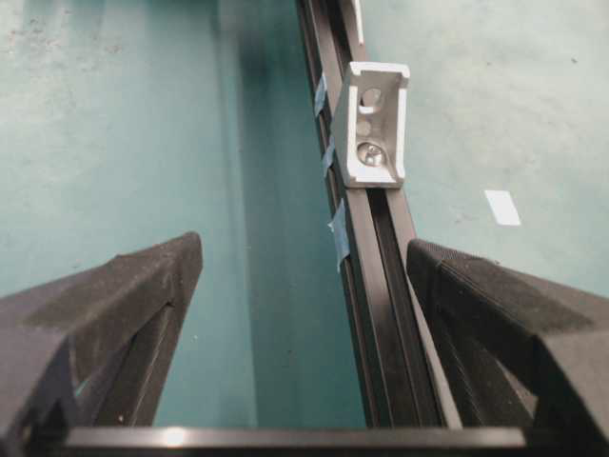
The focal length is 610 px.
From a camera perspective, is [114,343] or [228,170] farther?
[228,170]

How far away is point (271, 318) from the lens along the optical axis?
7.74 inches

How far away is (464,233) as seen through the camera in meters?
0.234

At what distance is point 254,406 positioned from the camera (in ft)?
0.583

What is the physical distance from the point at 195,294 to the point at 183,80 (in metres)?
0.107

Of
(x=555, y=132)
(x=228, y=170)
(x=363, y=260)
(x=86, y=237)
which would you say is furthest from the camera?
(x=555, y=132)

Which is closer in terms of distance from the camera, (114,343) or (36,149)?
(114,343)

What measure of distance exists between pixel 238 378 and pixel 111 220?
0.236ft

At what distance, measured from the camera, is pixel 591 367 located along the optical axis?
89 millimetres

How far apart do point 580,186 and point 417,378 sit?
0.153 metres

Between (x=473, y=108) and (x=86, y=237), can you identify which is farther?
(x=473, y=108)

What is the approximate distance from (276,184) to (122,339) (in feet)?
0.436

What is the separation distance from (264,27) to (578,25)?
0.188 m

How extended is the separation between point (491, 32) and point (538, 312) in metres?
0.263

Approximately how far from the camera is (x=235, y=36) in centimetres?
28.6

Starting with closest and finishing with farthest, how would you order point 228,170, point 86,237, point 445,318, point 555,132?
point 445,318, point 86,237, point 228,170, point 555,132

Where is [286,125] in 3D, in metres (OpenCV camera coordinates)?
(-0.003, -0.042, 0.254)

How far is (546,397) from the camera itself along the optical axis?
96 mm

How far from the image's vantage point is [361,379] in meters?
0.167

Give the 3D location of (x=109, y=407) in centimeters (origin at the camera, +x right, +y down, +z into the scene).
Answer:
(-3.8, 3.7, 12.3)

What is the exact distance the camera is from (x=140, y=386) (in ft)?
0.416

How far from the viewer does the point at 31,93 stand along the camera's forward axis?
241 mm

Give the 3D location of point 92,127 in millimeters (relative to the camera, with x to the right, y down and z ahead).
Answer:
(-78, -38, 235)
